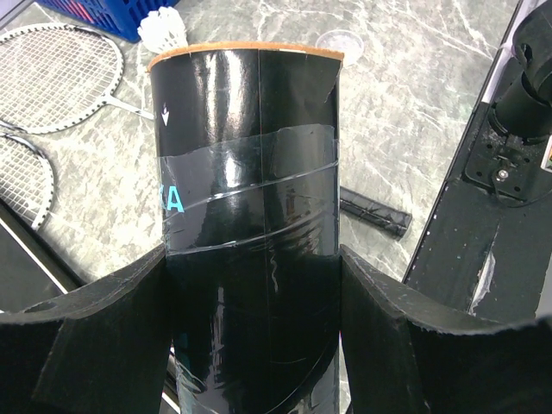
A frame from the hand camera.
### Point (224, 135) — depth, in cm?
Around 9.0 centimetres.

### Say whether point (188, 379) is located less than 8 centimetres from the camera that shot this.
No.

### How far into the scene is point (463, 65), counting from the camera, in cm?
Around 44.1 centimetres.

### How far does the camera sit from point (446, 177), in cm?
Around 37.9 centimetres.

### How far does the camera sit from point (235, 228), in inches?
Around 3.7 inches.

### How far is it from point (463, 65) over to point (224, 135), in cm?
Around 47.0 centimetres.

